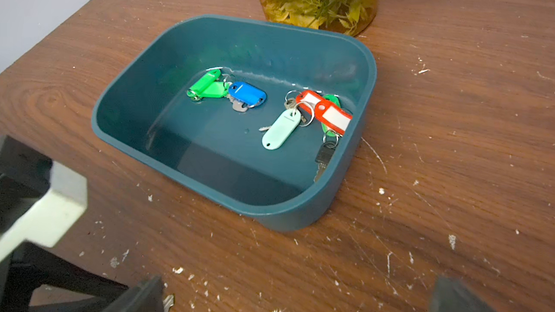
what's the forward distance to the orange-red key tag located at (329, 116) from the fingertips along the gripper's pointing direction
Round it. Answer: 20 cm
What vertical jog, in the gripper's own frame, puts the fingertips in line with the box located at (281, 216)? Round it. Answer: Down: 4 cm
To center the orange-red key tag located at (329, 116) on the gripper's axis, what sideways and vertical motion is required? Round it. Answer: Right: 4 cm, down: 3 cm
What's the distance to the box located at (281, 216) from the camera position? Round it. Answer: 19 cm
